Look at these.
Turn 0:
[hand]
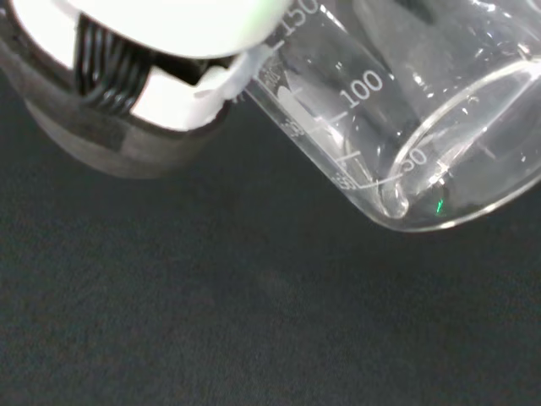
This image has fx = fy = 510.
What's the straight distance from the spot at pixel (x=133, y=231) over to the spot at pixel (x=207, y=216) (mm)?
37 millimetres.
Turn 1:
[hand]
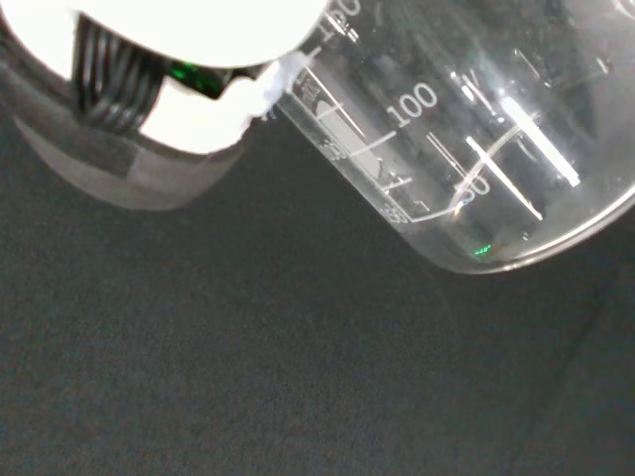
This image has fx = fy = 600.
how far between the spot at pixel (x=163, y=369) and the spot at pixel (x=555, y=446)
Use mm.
211 millimetres.
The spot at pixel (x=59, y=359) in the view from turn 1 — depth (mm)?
251 millimetres.
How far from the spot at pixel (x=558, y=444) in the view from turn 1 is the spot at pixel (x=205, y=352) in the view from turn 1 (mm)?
197 millimetres.
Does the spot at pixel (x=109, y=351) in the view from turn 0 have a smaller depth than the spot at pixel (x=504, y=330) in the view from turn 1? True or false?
True.
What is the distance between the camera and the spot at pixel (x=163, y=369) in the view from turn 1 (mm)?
263 millimetres.
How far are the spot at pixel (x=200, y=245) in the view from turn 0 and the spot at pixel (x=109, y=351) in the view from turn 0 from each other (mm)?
66 millimetres.
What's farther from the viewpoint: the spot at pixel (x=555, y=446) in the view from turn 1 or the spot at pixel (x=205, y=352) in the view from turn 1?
The spot at pixel (x=555, y=446) in the view from turn 1.
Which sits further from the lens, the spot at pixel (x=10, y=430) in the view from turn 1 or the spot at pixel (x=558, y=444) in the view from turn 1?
The spot at pixel (x=558, y=444) in the view from turn 1.
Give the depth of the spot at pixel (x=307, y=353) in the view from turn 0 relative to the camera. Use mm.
236 millimetres.
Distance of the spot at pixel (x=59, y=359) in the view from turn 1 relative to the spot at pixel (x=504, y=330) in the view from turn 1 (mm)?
208 millimetres.
